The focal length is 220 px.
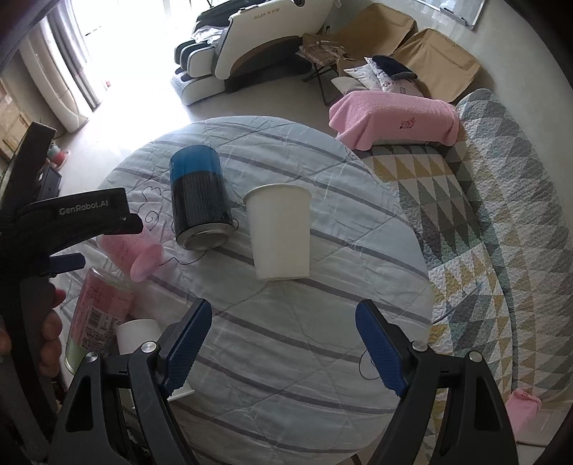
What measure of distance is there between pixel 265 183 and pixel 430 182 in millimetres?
797

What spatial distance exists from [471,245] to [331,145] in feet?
2.681

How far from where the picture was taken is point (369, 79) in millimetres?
870

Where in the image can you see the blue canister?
(199,200)

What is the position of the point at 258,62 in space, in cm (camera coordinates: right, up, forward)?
(-17.5, 133.3, 119.2)

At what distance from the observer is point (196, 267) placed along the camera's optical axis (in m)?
0.245

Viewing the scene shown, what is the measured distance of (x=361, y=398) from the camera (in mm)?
201

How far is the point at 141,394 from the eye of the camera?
49 mm

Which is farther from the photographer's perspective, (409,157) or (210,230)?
(409,157)

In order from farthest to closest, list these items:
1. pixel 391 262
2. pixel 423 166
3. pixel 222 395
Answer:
1. pixel 423 166
2. pixel 391 262
3. pixel 222 395

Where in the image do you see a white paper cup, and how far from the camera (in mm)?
(279,233), 205 mm

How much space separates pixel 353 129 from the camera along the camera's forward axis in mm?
661

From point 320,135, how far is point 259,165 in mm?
117

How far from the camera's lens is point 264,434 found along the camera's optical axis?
183 millimetres

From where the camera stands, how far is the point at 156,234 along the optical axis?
0.253m

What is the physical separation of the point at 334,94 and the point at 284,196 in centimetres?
163.1

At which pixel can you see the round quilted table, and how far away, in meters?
(251, 358), 0.215 meters

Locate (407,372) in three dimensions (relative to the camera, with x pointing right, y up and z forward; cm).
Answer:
(4.8, -4.9, 6.5)

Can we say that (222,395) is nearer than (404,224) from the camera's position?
Yes

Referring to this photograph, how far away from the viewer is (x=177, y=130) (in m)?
0.314
